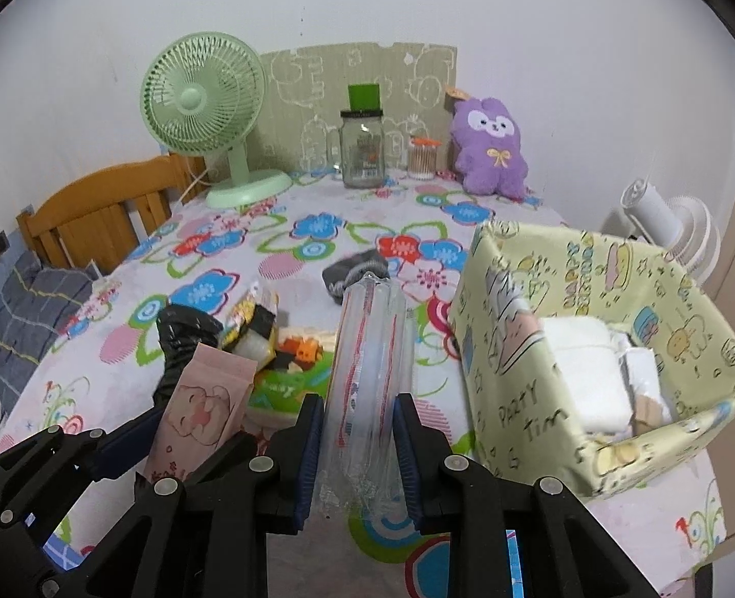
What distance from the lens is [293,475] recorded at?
0.232 ft

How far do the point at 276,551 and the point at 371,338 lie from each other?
0.419 ft

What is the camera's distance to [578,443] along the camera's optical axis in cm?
7.4

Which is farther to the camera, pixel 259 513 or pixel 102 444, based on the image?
pixel 102 444

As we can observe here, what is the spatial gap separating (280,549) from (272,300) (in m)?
0.173

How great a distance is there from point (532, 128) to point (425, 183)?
0.296m

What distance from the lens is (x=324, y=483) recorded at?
10.3cm

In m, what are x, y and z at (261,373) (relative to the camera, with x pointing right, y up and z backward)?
(-0.069, -0.048, -0.194)

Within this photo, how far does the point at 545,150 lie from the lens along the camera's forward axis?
569 millimetres

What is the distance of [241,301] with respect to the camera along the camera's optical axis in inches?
9.27

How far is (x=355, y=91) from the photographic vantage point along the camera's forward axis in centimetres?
43.3

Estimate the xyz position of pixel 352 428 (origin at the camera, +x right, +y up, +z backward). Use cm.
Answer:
(-0.5, -4.7, -10.8)

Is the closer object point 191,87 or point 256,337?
point 256,337

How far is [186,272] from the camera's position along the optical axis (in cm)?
34.5

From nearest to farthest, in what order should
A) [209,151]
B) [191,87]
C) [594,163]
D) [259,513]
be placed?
[259,513] → [191,87] → [209,151] → [594,163]

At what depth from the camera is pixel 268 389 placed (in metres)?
0.183

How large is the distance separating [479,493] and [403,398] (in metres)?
0.052

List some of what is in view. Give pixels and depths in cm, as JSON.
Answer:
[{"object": "green pack", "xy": [282, 382], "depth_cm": 18.8}]
